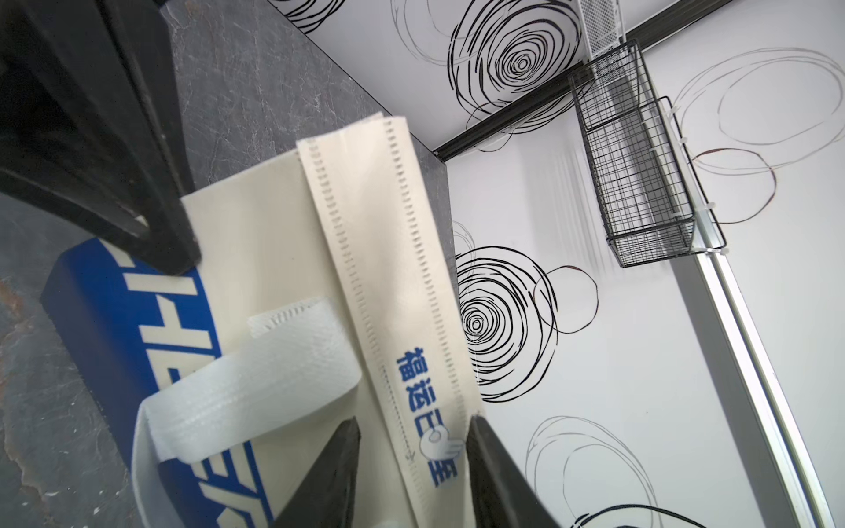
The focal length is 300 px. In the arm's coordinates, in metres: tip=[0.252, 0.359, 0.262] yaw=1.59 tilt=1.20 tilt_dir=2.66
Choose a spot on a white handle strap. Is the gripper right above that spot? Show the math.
White handle strap: pixel (256, 379)
Going straight down, the gripper lands at: (406, 431)
Offset right in the picture ≈ -0.041 m
Offset up in the picture ≈ 0.013 m
Picture right, in the arm's axes = (cos(yaw), sin(yaw)) = (cos(1.59), sin(1.59)) = (-0.019, 1.000)
Picture up, in the arm's axes = (-sin(yaw), cos(yaw)) = (-1.000, -0.019)
Move = offset right · picture right + offset up · picture up = -0.041 · (-0.019, 1.000) + 0.013 · (-1.000, -0.019) = (-0.012, -0.041) m
Goal = tip + move = (0.252, 0.359) + (-0.012, -0.041) = (0.240, 0.318) m
Length of the move = √((-0.012)² + (-0.041)²) = 0.043 m
Lined up (within 0.02 m)? 0.043 ≥ 0.02, so no
